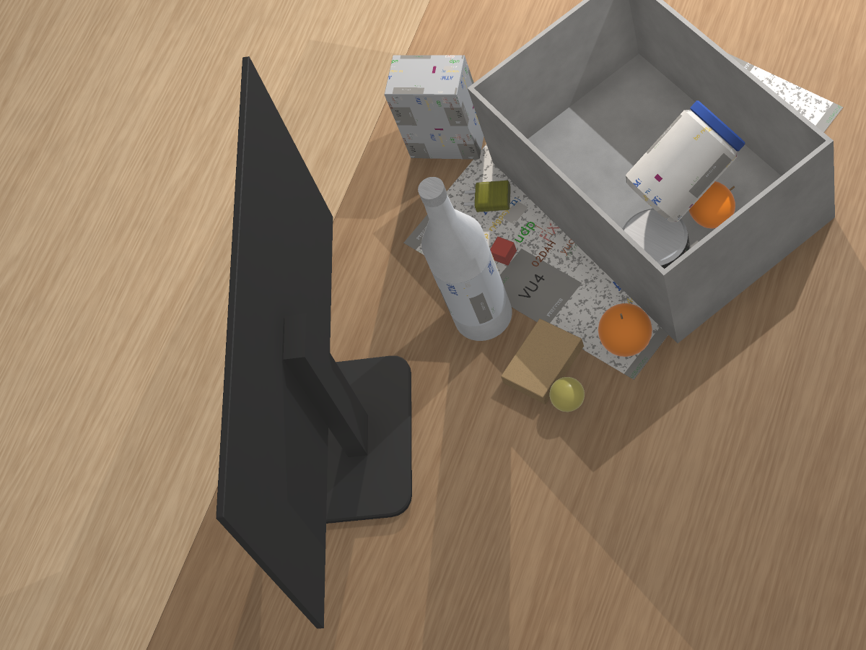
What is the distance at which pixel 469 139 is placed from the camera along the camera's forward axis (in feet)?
7.090

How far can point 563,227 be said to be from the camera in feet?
6.891

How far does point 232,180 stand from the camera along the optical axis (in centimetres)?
328.6

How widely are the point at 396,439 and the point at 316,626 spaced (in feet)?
0.950

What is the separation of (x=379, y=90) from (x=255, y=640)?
161.8 cm

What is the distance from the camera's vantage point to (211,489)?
296.0 cm

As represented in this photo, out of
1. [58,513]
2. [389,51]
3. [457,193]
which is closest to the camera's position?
[457,193]

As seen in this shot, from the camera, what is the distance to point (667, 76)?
2.188 m

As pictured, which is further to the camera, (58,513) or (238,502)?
(58,513)

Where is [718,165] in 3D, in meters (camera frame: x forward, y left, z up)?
(1.971, -0.348, 0.194)

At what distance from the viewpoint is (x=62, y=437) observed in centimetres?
308.6

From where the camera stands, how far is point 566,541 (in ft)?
6.277

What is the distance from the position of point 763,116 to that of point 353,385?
2.015 ft

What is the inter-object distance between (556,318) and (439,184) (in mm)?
313

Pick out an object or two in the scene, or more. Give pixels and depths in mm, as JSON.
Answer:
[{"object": "plug", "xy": [491, 196], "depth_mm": 2145}, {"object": "monitor", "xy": [297, 375], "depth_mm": 1824}]

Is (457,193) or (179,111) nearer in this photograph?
(457,193)

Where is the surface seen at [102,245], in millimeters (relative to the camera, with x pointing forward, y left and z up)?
(3282, 670, 162)

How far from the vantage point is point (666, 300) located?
1918mm
